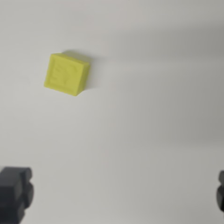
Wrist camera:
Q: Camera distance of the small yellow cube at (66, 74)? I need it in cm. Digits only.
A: 38.9
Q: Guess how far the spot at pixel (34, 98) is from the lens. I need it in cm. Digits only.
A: 45.4
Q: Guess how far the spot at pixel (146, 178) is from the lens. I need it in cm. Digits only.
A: 47.4
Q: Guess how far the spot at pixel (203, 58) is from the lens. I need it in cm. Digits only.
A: 40.9
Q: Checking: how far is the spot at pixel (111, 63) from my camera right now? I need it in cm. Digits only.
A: 42.6
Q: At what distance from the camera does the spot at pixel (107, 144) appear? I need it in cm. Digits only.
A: 46.4
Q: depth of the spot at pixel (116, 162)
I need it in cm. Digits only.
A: 47.1
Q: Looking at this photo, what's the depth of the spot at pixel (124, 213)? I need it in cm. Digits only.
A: 49.6
